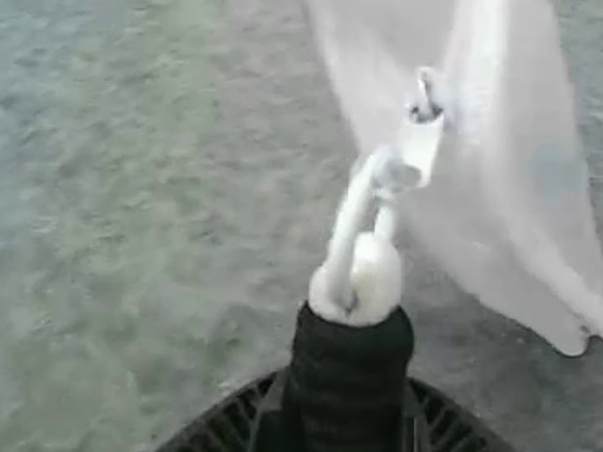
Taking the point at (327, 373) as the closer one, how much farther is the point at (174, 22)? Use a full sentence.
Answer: The range offset of the point at (174, 22) beyond the point at (327, 373) is 0.241 meters.
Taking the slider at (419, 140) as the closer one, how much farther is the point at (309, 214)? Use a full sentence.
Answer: The range offset of the point at (309, 214) beyond the slider at (419, 140) is 0.176 meters.
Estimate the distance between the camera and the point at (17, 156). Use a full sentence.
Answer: Judging by eye, the point at (17, 156) is 0.302 meters from the camera.
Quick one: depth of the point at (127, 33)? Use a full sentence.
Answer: The point at (127, 33) appears at a camera distance of 0.352 meters.
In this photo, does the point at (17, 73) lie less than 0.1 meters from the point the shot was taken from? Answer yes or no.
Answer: No.
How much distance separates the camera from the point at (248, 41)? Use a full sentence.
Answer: Relative to the camera, the point at (248, 41) sits at a depth of 0.356 meters.
